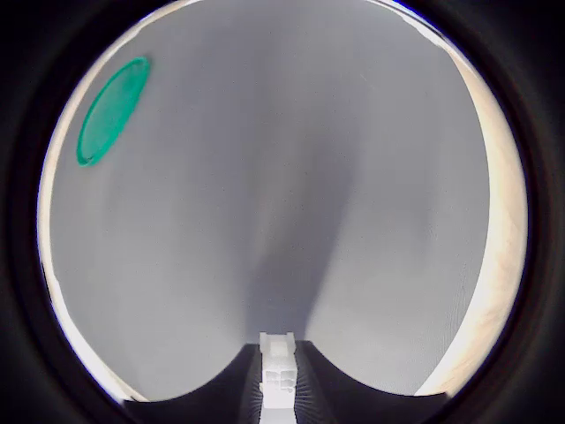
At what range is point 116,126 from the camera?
89 mm

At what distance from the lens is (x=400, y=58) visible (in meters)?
0.080

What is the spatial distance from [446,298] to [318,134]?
9.0 centimetres

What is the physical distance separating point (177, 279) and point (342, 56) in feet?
0.392

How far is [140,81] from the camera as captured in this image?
8.8cm

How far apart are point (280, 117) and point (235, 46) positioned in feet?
0.173

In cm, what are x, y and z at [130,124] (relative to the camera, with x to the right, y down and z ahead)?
(-8.1, -5.0, 9.2)

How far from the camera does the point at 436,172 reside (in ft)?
0.263

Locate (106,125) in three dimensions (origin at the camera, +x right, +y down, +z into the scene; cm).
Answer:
(-10.9, -5.7, 9.1)

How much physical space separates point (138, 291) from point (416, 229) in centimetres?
12.4

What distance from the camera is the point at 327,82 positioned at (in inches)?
3.28

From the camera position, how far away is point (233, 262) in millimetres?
88

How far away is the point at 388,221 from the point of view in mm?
83

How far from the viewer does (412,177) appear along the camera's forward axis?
0.081 m
